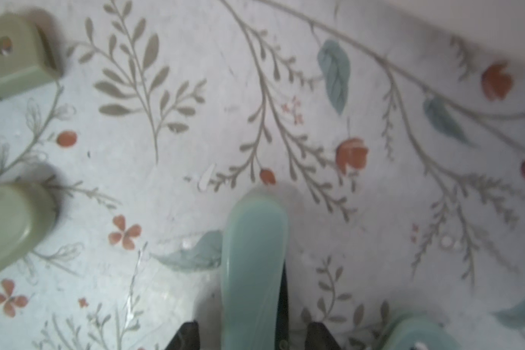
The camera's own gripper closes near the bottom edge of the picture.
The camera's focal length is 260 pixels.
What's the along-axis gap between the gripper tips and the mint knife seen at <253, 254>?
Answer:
7 mm.
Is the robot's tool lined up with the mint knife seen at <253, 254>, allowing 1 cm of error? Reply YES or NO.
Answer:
NO.
